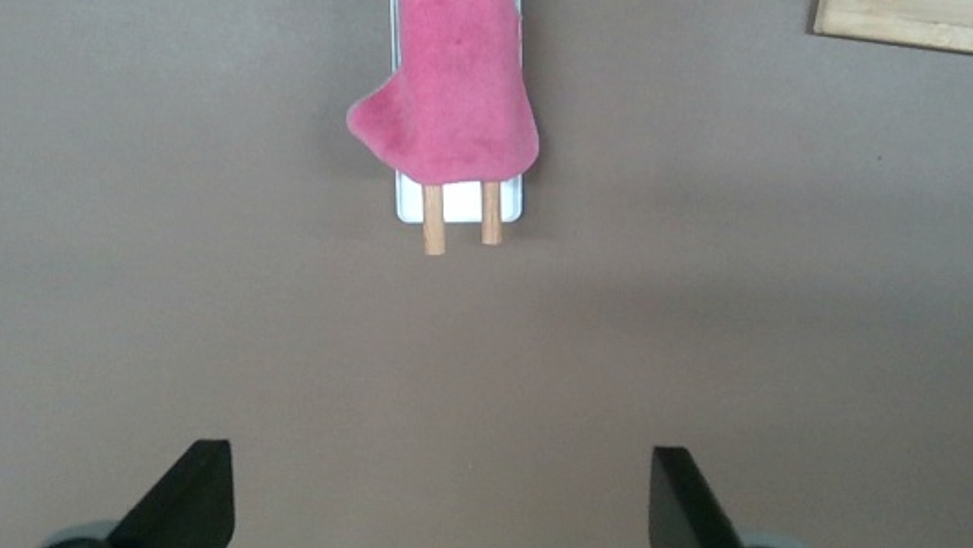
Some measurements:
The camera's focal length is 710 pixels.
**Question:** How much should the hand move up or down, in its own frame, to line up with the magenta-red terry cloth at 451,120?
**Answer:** 10.0 cm up.

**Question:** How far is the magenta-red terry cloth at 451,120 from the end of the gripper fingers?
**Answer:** ~33.8 cm.

